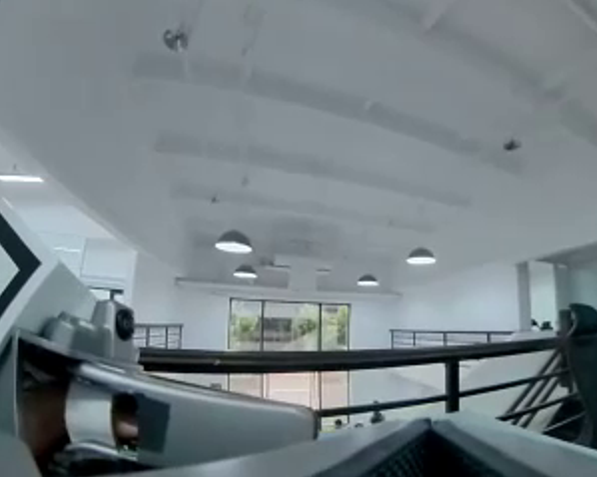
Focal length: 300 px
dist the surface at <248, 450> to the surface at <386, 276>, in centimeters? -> 685.2 cm.
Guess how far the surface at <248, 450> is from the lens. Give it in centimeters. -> 11.6 cm.
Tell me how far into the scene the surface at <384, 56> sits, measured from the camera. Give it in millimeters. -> 2913 mm.
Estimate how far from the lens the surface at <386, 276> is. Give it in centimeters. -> 663.5 cm.
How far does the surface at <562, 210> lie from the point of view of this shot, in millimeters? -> 3180 mm.
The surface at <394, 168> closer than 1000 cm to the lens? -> Yes.
